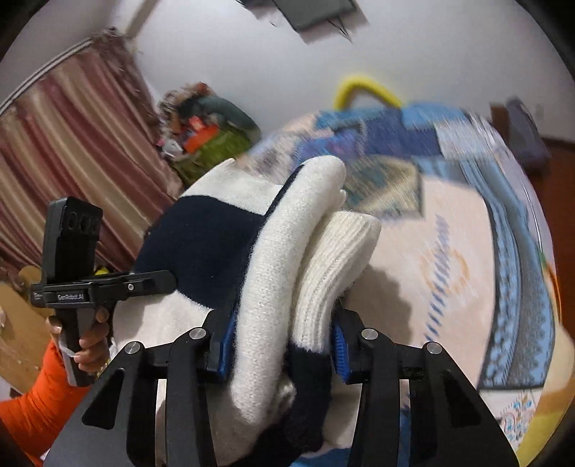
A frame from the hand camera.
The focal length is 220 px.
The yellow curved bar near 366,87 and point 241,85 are 90.1 centimeters apart.
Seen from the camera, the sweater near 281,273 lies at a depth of 8.7 centimeters.
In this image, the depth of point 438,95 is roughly 83.7 centimeters.
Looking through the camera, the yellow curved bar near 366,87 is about 103.2 centimeters away.
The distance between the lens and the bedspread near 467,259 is 17.0 centimeters.
